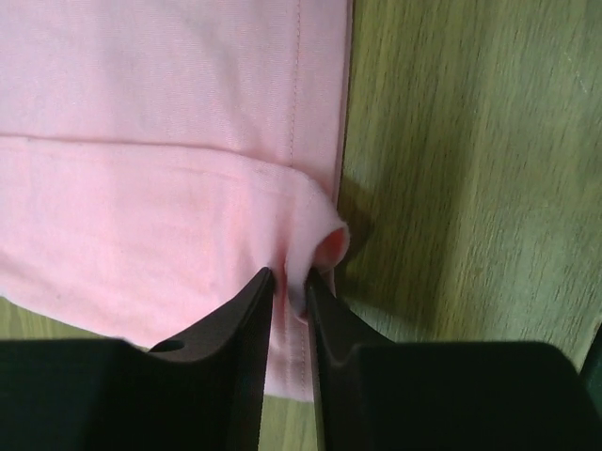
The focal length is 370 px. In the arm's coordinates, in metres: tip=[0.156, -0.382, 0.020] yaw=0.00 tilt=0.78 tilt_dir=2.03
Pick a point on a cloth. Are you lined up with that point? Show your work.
Cloth: pixel (170, 127)
Going straight down, the gripper lands at: (289, 270)
Offset right in the picture ≈ -0.061 m
Offset up in the picture ≈ 0.059 m
Picture right, in the arm's axes = (cos(yaw), sin(yaw)) = (cos(0.00), sin(0.00)) = (1.000, 0.000)
Picture up, in the arm's axes = (-sin(yaw), cos(yaw)) = (0.000, 1.000)
Move = offset right * picture right + offset up * picture up = -0.061 * (1.000, 0.000) + 0.059 * (0.000, 1.000) = (-0.061, 0.059) m
New position = tip + move = (0.156, -0.382) + (-0.061, 0.059) = (0.095, -0.323) m
Length of the move = sqrt((-0.061)^2 + 0.059^2) = 0.085 m
Lined up (within 0.02 m)? 0.085 >= 0.02, so no
